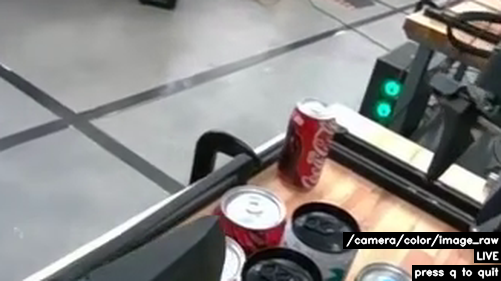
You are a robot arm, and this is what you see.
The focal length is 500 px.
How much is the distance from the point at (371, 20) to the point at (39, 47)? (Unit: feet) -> about 9.2ft
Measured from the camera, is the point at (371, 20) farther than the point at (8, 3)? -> yes
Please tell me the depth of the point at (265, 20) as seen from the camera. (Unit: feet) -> about 12.9ft
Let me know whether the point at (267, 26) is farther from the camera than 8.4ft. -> yes
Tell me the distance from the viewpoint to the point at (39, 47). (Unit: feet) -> about 9.5ft
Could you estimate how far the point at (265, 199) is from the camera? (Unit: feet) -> about 1.4ft
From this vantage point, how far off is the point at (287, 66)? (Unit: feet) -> about 10.8ft
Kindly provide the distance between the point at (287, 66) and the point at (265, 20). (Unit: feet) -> about 2.6ft
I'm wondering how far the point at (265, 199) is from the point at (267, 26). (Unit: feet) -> about 11.5ft
